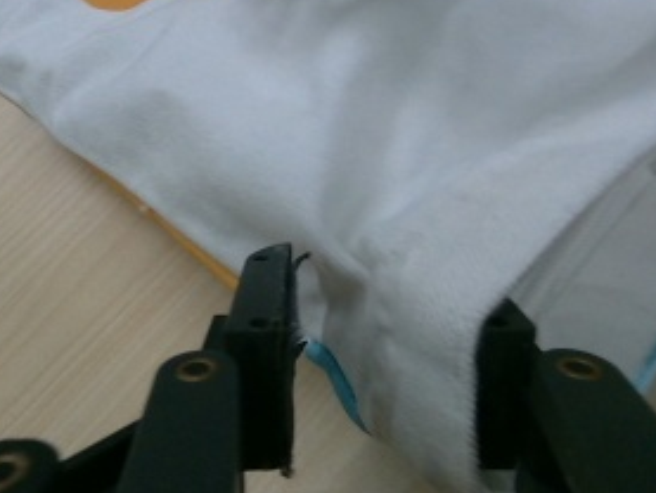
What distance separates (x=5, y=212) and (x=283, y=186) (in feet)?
0.59

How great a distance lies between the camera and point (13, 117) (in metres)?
0.29

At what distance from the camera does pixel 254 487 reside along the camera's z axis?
0.15m

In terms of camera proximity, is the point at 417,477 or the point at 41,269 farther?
the point at 41,269

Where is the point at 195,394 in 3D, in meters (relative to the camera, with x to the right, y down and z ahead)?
(-0.017, 0.019, 0.066)

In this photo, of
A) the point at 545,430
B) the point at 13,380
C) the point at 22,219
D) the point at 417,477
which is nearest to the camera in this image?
the point at 545,430

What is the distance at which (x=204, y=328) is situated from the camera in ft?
0.58

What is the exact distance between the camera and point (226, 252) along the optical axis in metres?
0.16

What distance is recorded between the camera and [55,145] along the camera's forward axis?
26.2 centimetres

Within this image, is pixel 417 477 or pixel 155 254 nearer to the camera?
pixel 417 477

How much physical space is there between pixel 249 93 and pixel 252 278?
9.6 cm

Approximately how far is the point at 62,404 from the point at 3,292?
70mm

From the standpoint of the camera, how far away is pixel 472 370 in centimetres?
7.7

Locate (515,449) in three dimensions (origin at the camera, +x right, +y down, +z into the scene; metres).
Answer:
(0.028, 0.031, 0.078)

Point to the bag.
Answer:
[429,178]

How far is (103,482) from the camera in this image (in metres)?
0.07

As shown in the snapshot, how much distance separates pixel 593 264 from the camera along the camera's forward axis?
0.14 m

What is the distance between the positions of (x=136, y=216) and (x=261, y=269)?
0.462ft
